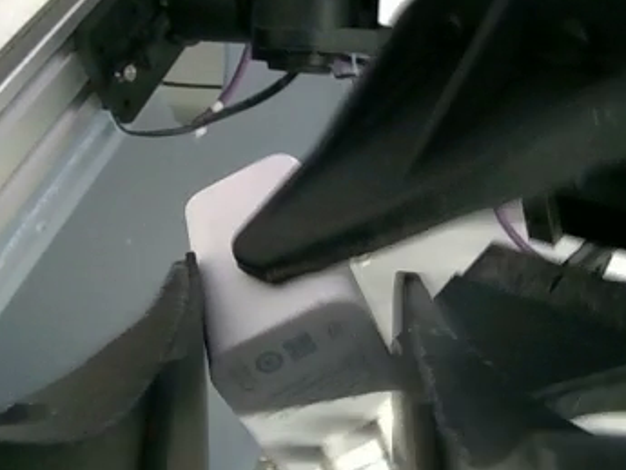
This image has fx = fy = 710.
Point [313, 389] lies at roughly 0.130 metres from the camera.
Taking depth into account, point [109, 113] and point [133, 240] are 0.091 metres apart.
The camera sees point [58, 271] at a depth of 0.420 metres.
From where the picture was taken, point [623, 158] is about 0.120 metres away.
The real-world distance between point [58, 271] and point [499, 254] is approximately 0.301 metres.
